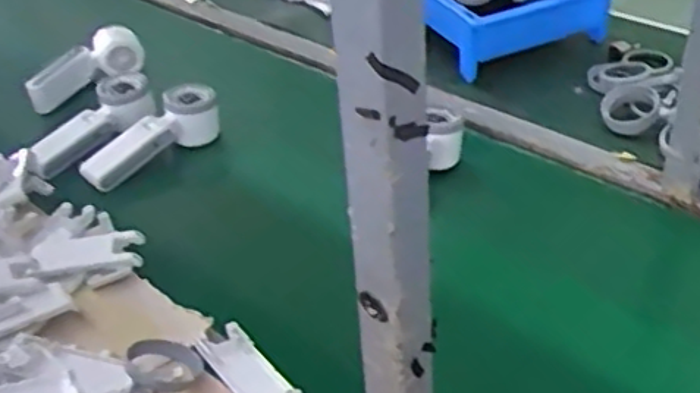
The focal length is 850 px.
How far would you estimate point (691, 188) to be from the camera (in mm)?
799

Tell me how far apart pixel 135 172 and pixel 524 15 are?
49.2 cm

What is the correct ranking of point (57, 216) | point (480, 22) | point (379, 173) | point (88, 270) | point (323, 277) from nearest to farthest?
1. point (379, 173)
2. point (88, 270)
3. point (57, 216)
4. point (480, 22)
5. point (323, 277)

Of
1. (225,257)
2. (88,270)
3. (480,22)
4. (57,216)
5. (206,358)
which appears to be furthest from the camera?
(225,257)

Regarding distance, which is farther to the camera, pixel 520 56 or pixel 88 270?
pixel 520 56

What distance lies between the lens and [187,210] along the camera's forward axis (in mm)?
1068

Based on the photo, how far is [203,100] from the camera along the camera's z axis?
963 millimetres

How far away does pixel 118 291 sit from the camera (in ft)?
2.470

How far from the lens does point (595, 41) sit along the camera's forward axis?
108.5cm

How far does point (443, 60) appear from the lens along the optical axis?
108.6 cm

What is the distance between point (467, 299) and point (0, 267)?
468mm

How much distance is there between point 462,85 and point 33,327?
576 millimetres

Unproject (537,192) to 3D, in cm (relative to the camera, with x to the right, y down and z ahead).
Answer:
(19.7, -0.4, 88.3)

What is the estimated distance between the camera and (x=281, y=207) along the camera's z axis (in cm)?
120.1

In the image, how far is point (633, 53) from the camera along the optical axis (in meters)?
1.023

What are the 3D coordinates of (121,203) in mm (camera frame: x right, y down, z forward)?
(-255, 7, 947)

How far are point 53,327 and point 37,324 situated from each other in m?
0.013

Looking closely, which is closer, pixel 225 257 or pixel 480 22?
pixel 480 22

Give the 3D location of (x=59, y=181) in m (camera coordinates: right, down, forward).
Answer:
(-0.327, -0.017, 0.959)

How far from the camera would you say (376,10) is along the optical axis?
351 millimetres

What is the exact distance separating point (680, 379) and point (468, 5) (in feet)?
1.572

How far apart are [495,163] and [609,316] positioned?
0.196m

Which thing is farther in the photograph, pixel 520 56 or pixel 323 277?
pixel 323 277
